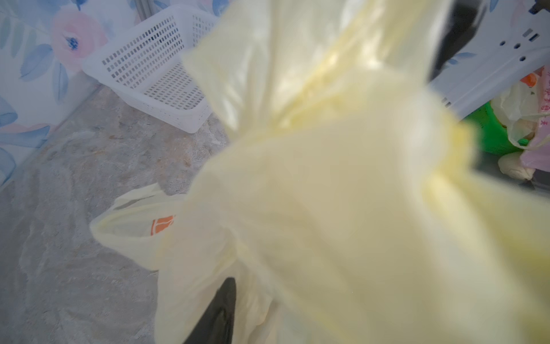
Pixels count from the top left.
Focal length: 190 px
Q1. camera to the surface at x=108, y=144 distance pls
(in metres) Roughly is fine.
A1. 0.43 metres

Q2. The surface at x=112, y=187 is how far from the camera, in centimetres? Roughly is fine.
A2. 39 centimetres

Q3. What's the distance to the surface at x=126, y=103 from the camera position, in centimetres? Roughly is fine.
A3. 49 centimetres

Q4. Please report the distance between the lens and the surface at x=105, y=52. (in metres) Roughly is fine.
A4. 0.43 metres

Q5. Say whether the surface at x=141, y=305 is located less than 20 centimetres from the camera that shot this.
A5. no

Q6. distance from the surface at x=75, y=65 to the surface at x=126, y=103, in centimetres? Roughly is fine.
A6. 13 centimetres

